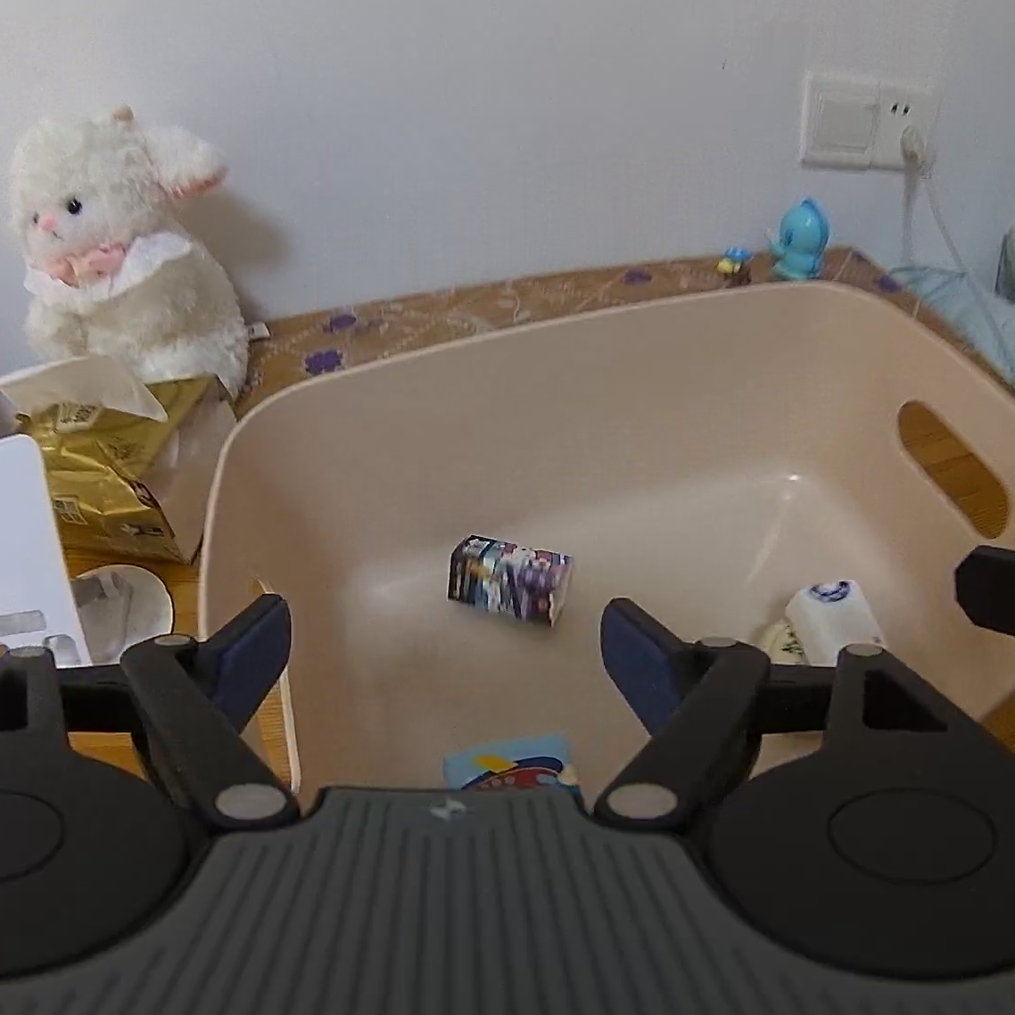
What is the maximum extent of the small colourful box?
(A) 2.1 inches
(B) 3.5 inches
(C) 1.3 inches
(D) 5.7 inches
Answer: A
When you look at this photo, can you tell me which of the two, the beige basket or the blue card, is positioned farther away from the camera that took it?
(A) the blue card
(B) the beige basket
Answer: B
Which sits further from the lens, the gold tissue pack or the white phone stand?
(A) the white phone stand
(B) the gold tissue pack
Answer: B
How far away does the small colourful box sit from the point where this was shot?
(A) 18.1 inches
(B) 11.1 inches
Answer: B
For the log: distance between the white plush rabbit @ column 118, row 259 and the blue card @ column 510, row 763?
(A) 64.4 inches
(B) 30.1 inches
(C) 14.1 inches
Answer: C
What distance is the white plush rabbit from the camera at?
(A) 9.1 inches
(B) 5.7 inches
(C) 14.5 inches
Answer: C
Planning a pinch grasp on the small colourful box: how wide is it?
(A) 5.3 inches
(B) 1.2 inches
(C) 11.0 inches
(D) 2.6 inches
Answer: B
